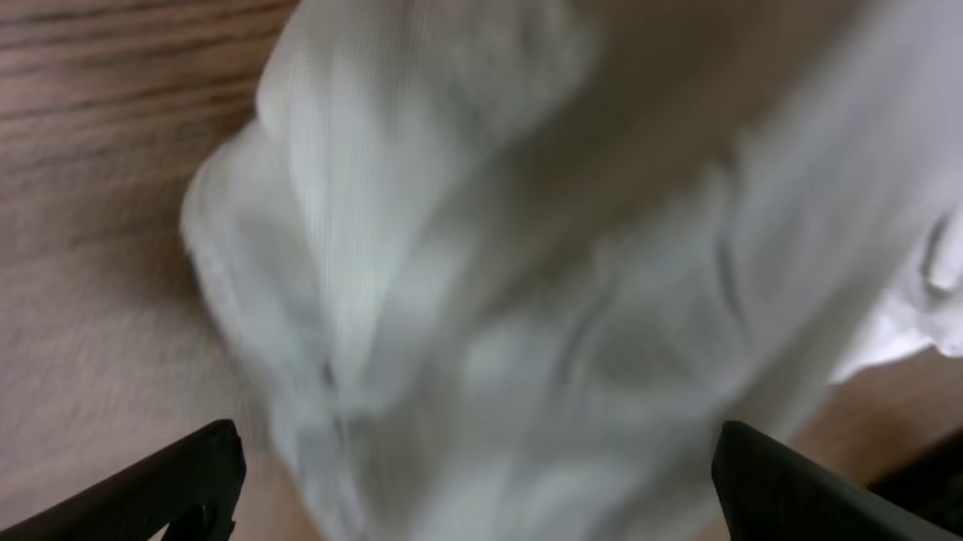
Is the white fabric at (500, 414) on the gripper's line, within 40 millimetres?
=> yes
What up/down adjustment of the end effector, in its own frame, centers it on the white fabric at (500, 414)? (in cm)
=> 2.6 centimetres down
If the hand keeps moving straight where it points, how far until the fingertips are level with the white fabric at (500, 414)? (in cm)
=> 3.8 centimetres
